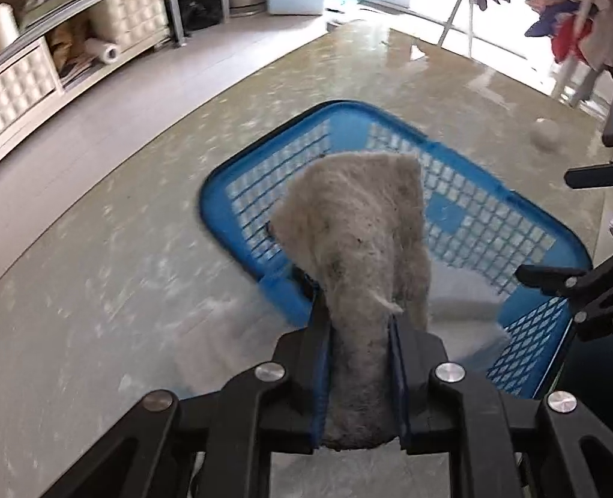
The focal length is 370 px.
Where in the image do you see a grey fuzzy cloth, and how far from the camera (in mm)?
(361, 235), 116 mm

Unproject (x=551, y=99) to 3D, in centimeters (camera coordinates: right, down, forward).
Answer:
(46.1, -27.6, 54.3)

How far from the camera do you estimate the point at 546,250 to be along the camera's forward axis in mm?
243

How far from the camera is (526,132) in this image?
48.7 centimetres

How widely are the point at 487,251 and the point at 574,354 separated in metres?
0.157

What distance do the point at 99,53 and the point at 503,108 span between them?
157.3cm

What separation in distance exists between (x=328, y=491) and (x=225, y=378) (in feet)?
0.429

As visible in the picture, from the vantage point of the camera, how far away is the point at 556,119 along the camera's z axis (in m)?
0.510

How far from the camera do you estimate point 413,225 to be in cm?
13.2

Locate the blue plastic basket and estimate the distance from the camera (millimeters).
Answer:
(256, 181), 296 millimeters

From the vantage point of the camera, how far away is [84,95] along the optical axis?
1309mm

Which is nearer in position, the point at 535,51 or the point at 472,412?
the point at 472,412

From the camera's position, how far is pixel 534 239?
248 mm

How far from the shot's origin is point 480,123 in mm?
497

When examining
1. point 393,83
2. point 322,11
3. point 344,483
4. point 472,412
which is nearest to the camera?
point 472,412

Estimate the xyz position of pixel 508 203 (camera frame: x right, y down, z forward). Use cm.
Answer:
(15.5, -3.2, 25.1)

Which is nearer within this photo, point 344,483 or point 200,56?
point 344,483

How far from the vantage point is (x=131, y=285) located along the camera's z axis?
375 mm

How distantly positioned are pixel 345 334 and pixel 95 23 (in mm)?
1842
